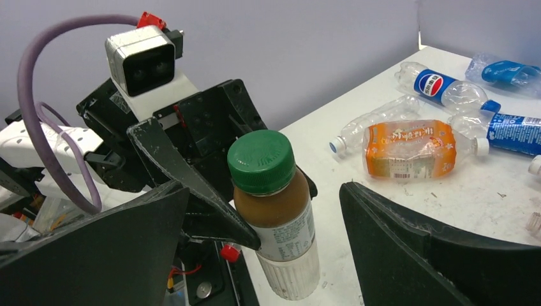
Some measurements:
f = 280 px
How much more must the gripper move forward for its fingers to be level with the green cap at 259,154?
Around 0.020 meters forward.
